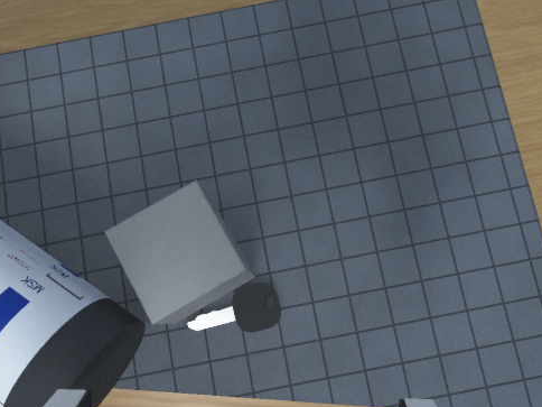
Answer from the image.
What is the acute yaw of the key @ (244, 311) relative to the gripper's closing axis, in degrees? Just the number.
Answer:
16
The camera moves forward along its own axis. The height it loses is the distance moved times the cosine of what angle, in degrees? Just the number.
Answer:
12
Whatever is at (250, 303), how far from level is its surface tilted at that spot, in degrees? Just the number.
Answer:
0
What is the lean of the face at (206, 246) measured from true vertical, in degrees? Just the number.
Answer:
90
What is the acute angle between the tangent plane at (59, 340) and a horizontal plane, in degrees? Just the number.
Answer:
27
